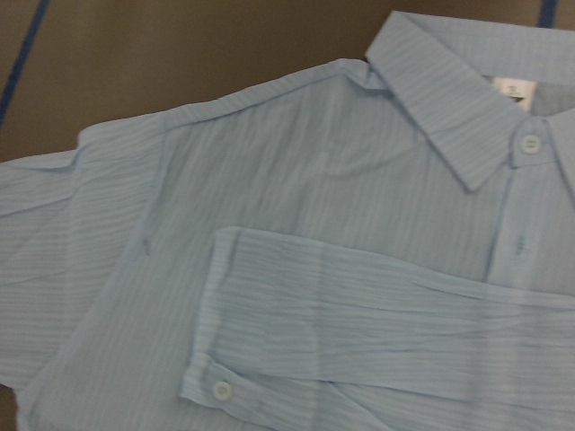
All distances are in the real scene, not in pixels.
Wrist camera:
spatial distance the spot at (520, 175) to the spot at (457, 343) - 0.114 meters
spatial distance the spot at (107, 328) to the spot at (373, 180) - 0.205 meters
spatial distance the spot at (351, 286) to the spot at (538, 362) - 0.117 meters
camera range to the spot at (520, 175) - 0.266 meters
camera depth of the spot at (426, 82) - 0.285 meters
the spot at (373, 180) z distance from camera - 0.279 meters
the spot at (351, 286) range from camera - 0.266 meters
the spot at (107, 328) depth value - 0.281 meters
